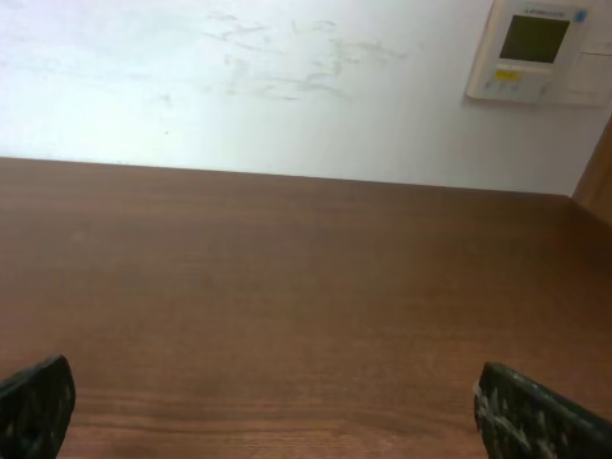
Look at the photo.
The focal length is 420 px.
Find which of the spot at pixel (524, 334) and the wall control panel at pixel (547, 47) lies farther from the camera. the wall control panel at pixel (547, 47)
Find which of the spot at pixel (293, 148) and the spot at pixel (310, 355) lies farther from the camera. the spot at pixel (293, 148)
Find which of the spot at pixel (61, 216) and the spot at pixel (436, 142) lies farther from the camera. the spot at pixel (436, 142)
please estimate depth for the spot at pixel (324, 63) about 56.8 centimetres
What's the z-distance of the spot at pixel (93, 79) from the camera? about 53.2 centimetres
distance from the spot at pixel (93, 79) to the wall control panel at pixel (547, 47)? about 62.8 centimetres
